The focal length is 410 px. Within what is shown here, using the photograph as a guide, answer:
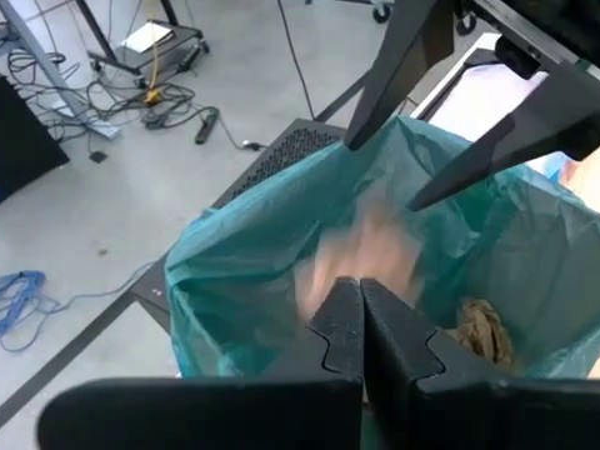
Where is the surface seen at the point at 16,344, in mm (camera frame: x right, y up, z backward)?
(-1007, -426, -1502)

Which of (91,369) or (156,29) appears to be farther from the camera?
(156,29)

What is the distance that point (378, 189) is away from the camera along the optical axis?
0.955ft

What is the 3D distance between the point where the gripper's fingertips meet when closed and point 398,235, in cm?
18.7

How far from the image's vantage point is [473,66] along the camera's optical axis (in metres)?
0.692

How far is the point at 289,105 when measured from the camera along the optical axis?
2265mm

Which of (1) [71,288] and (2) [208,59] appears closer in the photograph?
(1) [71,288]

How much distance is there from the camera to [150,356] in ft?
4.454

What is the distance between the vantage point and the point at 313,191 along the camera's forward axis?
272 millimetres

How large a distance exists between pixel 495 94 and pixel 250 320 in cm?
56.8

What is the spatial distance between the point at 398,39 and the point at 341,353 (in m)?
0.141

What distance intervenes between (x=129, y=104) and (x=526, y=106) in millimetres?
2728

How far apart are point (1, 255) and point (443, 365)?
7.307 ft

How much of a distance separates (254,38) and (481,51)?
2533 millimetres

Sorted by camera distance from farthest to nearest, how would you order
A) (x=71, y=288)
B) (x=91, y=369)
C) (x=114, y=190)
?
(x=114, y=190) → (x=71, y=288) → (x=91, y=369)

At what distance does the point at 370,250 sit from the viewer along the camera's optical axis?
0.975 ft

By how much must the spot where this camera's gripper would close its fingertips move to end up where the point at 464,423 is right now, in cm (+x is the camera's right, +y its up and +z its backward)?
(0.1, -0.2, 6.3)

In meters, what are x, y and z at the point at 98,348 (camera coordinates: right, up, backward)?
(-0.686, -0.420, -1.420)

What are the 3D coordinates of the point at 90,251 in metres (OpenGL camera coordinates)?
(-0.875, -0.113, -1.756)

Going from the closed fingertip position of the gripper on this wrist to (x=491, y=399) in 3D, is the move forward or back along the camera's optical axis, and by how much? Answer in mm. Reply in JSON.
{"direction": "back", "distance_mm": 69}

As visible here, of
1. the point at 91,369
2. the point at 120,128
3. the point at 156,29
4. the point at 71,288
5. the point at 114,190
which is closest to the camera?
the point at 91,369

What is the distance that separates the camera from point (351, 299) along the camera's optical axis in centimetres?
8.9

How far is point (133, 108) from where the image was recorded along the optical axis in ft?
8.299

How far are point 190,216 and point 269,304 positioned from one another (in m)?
1.570

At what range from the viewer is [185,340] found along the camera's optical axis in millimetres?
221

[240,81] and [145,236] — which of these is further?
[240,81]

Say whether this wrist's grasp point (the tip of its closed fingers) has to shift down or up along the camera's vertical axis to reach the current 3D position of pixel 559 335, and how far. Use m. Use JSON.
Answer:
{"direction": "down", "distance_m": 0.048}
